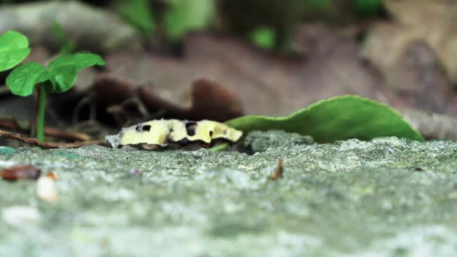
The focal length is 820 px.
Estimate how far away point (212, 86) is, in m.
0.250
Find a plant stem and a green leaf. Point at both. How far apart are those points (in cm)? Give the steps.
Plant stem: pixel (40, 113), depth ≈ 20.8 cm
Green leaf: pixel (336, 121), depth ≈ 19.8 cm
Offset across the image ≈ 7.4 cm
Depth offset = 20.8 - 19.8 = 1.0 cm
Distance = sqrt(offset across the image^2 + depth offset^2) = sqrt(7.4^2 + 1.0^2) = 7.5 cm
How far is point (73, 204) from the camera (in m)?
0.144
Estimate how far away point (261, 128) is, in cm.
20.6
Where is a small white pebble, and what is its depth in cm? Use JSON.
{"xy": [46, 189], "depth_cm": 14.7}
